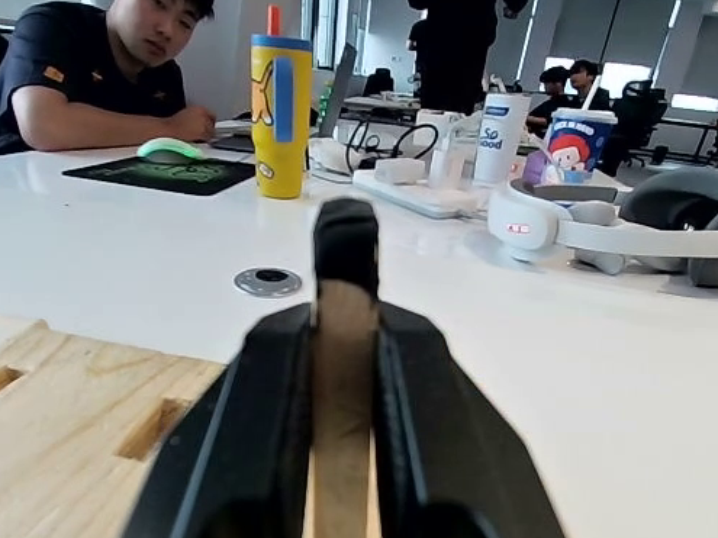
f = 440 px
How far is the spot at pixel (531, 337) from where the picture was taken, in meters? About 0.336 meters.
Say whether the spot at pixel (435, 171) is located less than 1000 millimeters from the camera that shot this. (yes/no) yes
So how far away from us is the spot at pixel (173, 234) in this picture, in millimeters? Depth: 456 millimeters.
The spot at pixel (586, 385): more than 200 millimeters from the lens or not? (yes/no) yes
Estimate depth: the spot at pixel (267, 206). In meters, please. Roughly 0.603 meters from the viewpoint.
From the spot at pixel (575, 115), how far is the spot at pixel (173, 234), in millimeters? roughly 621 millimeters
